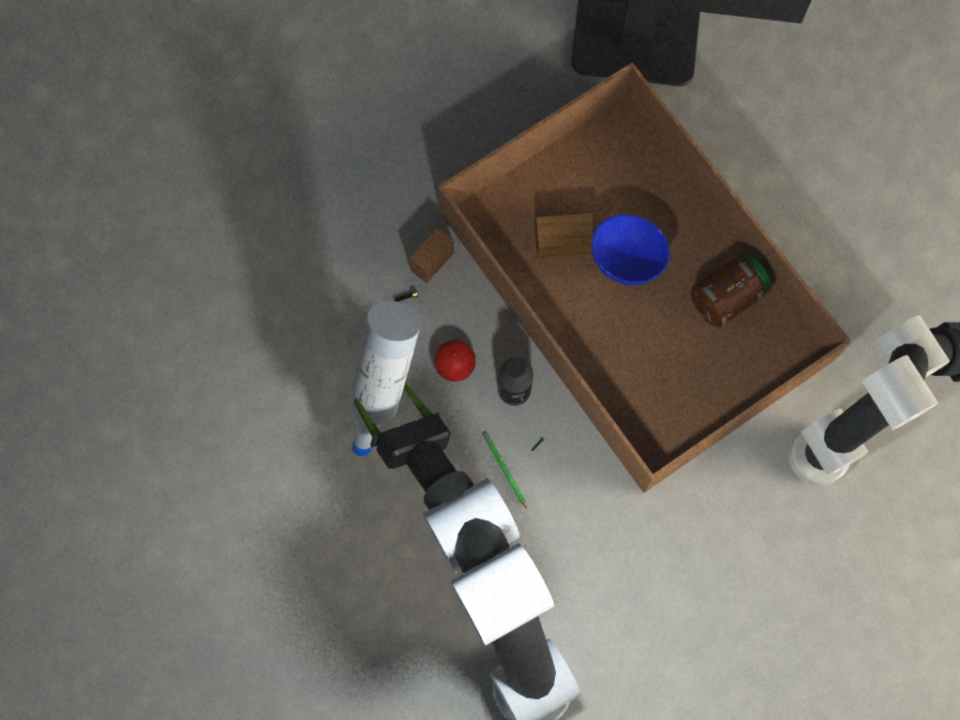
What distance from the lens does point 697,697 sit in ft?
7.750

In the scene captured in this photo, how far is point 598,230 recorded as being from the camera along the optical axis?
248.8 centimetres

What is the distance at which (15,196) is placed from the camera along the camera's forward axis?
8.475 feet

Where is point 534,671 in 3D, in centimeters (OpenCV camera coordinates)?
(7.8, 44.3, 210.8)

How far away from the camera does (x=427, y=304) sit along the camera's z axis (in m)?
2.534

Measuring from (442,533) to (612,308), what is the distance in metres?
0.657

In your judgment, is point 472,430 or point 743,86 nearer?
point 472,430

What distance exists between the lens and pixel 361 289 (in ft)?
8.335

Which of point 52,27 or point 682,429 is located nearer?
point 682,429

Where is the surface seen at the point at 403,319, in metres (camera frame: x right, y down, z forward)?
(-0.108, -0.058, 2.103)

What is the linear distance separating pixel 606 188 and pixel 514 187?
0.160m

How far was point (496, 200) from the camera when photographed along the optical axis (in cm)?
258.1

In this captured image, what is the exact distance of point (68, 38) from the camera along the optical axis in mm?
2663

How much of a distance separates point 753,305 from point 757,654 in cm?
58.7

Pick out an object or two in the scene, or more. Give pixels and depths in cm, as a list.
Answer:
- box [431, 255]: 248.3 cm

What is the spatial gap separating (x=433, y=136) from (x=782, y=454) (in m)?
0.817

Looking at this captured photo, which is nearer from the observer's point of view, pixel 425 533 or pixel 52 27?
pixel 425 533

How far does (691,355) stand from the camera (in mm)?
2508
